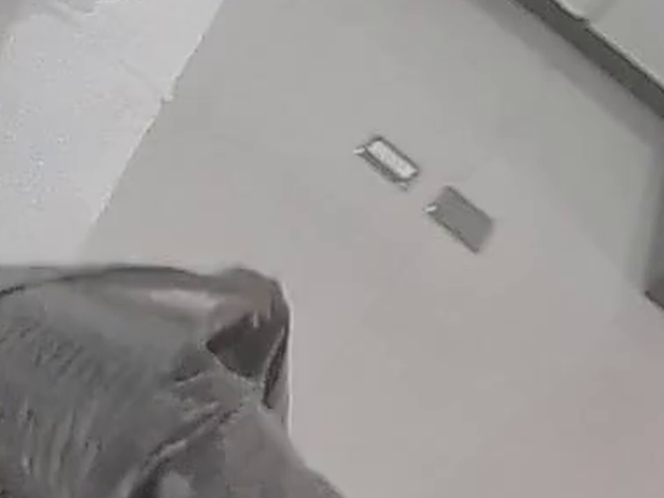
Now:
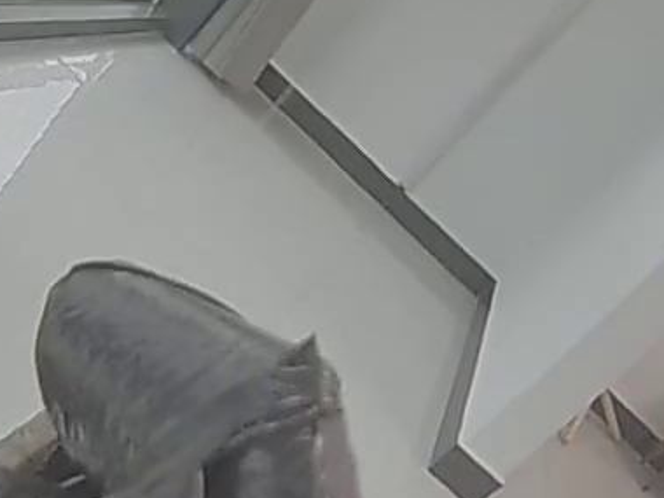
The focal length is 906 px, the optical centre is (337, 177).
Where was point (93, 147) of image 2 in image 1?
[277, 5]
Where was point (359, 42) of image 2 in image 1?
out of view
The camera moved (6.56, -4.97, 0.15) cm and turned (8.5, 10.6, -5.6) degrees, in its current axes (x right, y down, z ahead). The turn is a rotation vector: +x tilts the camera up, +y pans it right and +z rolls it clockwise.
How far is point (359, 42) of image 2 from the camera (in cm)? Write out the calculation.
Same point in image 1: out of view, so can't triangulate
Depth by eye ≈ 299.7 cm
